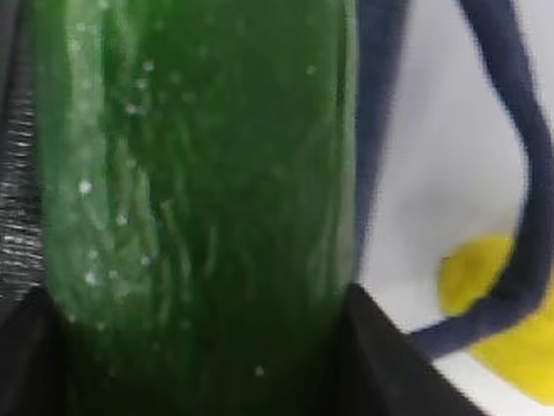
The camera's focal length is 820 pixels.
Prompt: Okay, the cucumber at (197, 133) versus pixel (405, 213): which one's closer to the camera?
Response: The cucumber at (197, 133).

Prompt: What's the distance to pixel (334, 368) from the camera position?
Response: About 4.2 inches.

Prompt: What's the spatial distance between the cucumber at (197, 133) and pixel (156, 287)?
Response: About 0.7 inches.

